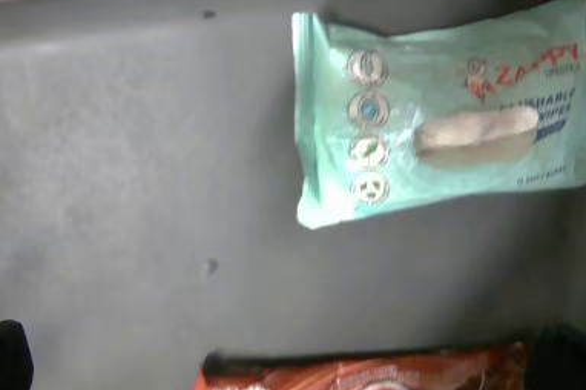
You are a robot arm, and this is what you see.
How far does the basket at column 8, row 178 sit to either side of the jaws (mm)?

left by 108 mm

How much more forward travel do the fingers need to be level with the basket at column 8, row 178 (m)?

0.11 m

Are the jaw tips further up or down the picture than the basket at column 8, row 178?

down

